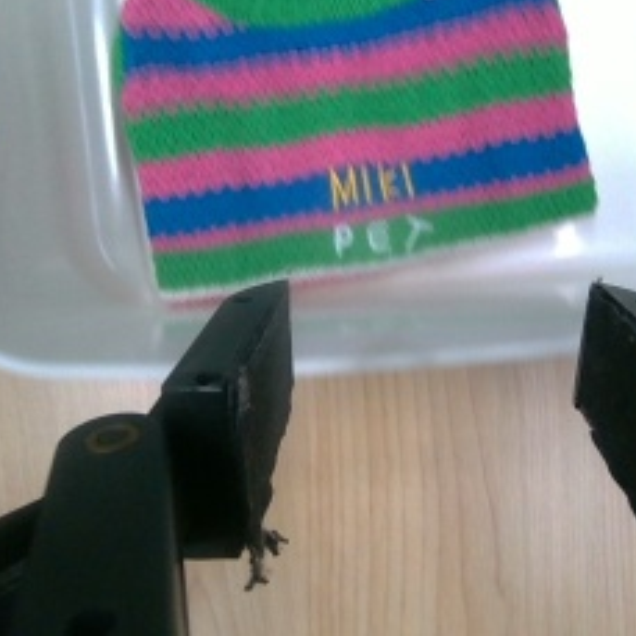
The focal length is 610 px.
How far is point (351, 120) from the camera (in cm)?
21.6
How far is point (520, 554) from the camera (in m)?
0.26
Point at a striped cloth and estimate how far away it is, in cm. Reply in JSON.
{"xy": [354, 137], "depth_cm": 21.6}
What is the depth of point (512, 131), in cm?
21.7
